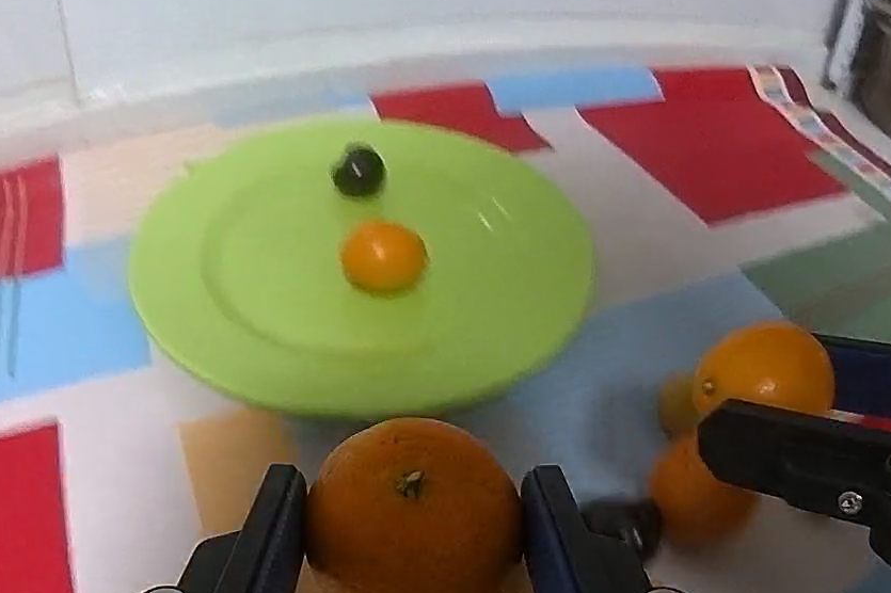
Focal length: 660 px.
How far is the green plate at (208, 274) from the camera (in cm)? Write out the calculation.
Actual size ≈ 21.4 cm
Opposite edges: (129, 252), (594, 285)
Size in pixels = √((594 - 129)² + (285 - 252)²) = 466 px
Depth = focal length × actual size / size in pixels = 660 × 21.4 / 466 = 30.3 cm
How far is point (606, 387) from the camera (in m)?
0.27
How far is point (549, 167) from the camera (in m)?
0.40
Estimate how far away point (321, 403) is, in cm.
23.1
